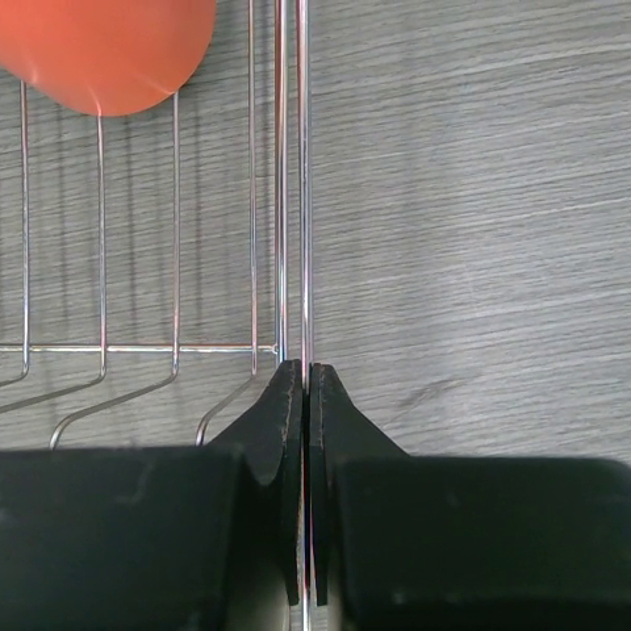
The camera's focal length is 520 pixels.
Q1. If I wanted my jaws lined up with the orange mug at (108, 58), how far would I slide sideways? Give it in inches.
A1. Left by 2.6 in.

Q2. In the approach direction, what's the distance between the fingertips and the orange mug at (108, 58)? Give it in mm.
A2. 88 mm.

